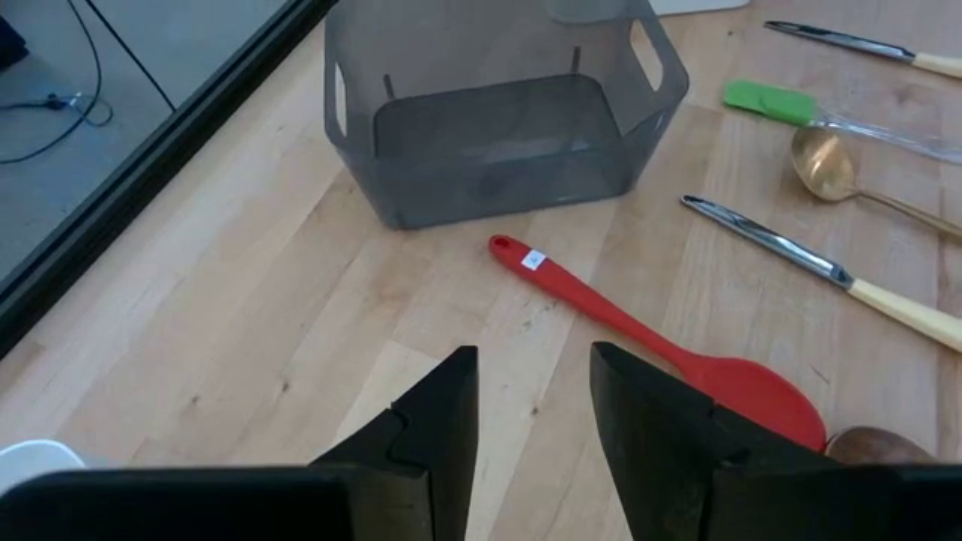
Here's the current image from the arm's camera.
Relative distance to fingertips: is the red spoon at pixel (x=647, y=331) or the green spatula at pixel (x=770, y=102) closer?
The red spoon.
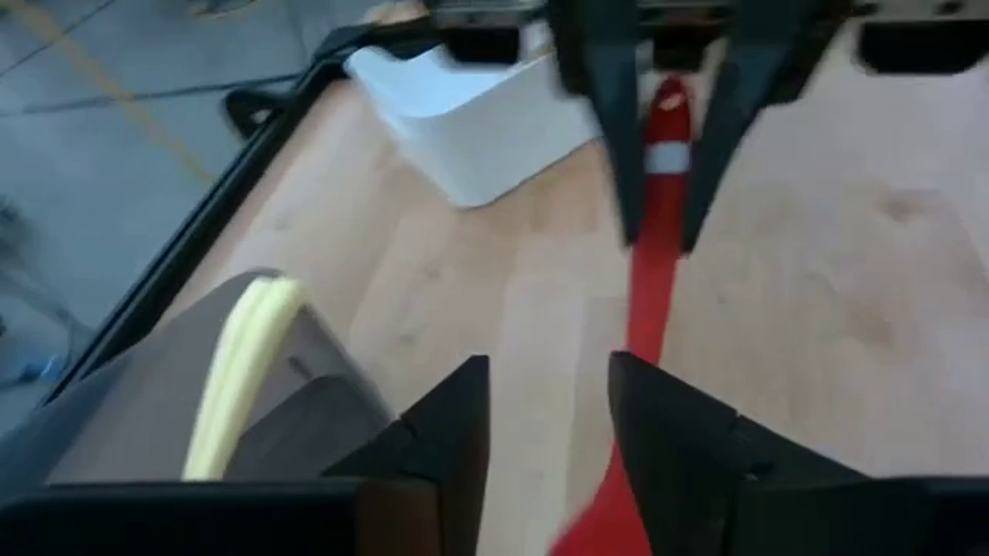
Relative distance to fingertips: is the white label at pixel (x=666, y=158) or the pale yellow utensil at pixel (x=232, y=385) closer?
The white label.
